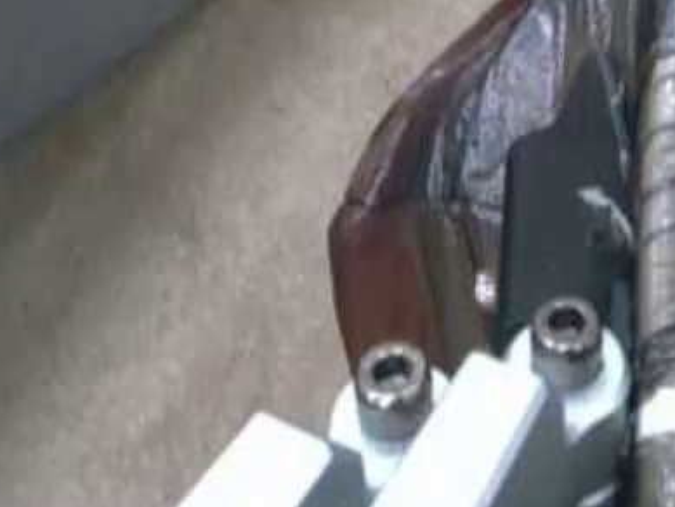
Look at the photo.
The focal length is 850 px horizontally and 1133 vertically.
Operator: What's the depth to the surface at (217, 285)?
Robot: ~53.8 centimeters
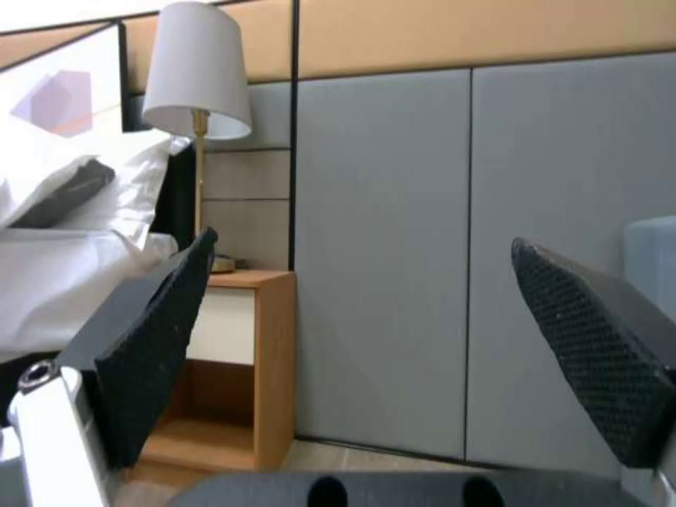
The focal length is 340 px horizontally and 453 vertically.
Operator: What's the depth to the surface at (303, 106)?
Robot: ~113.0 centimeters
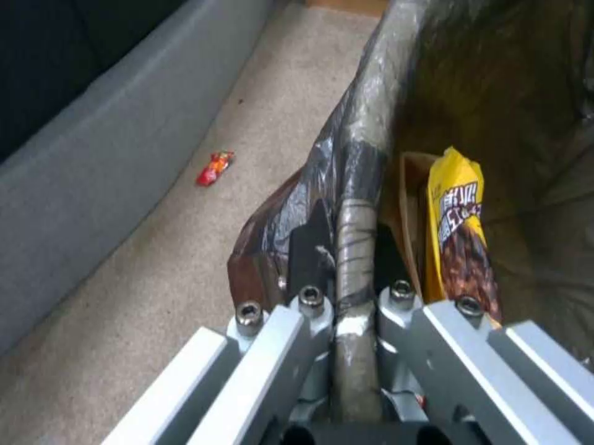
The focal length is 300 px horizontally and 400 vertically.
Operator: What's the depth to the surface at (455, 191)?
Robot: ~20.9 centimeters
